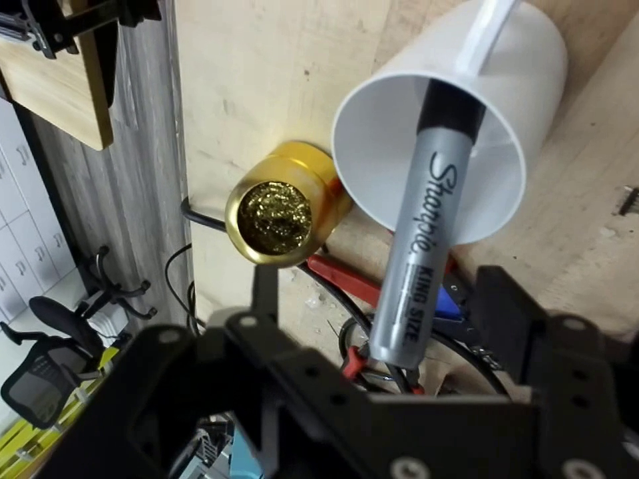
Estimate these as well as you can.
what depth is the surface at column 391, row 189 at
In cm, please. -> 20.6 cm
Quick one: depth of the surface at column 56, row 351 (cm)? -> 373.1 cm
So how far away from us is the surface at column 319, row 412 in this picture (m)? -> 0.084 m
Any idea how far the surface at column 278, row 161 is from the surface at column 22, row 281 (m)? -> 3.826 m
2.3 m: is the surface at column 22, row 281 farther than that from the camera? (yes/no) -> Yes
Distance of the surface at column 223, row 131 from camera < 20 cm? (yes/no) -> No
